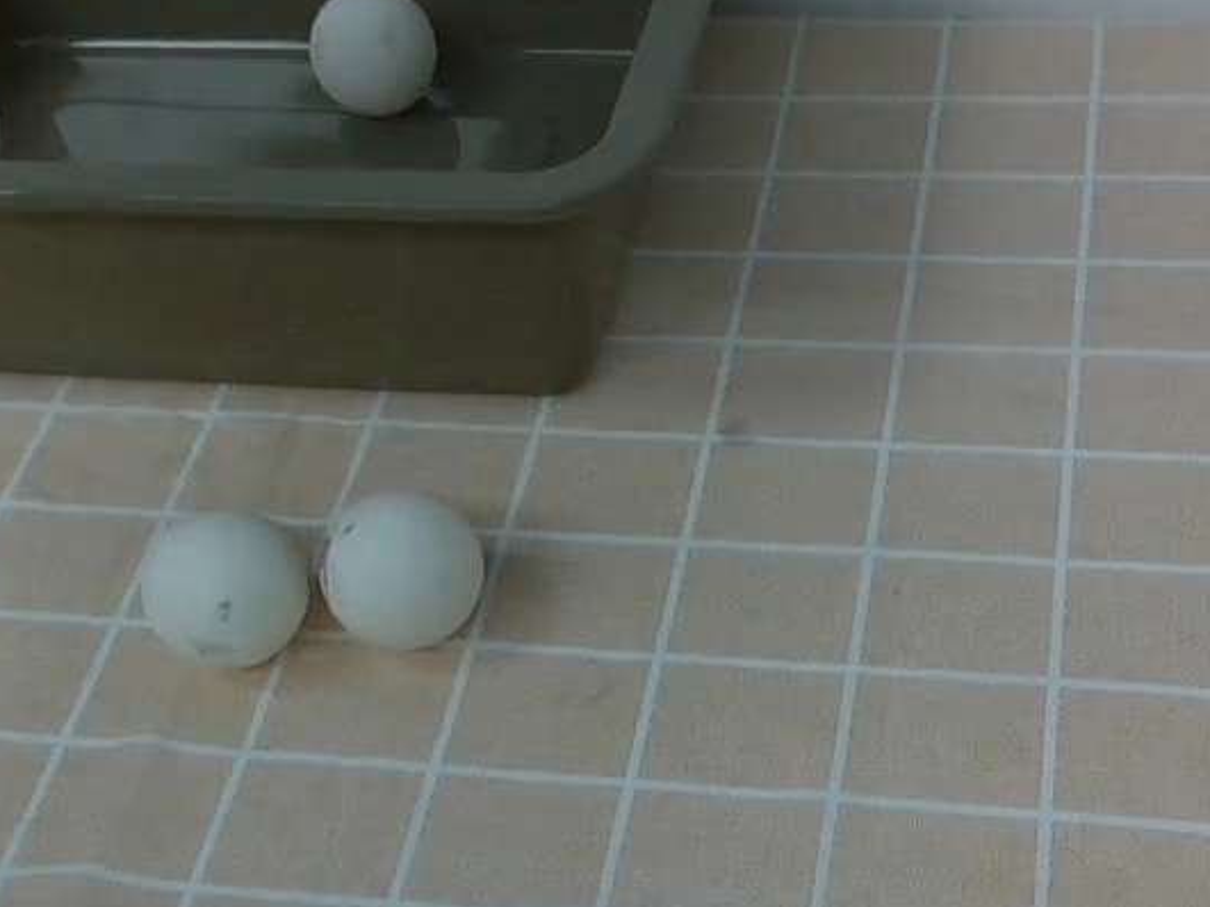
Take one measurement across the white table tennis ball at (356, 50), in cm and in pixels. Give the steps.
Actual size ≈ 3.9 cm
Edges: (311, 50), (436, 50)
Size in pixels = 436 - 311 = 125 px
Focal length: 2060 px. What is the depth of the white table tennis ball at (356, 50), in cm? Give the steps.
Depth = focal length × actual size / size in pixels = 2060 × 3.9 / 125 = 64.3 cm
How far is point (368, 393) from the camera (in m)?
0.588
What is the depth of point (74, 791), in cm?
50.2
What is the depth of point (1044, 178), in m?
0.615
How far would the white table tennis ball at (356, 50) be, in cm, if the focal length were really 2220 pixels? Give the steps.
Depth = focal length × actual size / size in pixels = 2220 × 3.9 / 125 = 69.3 cm
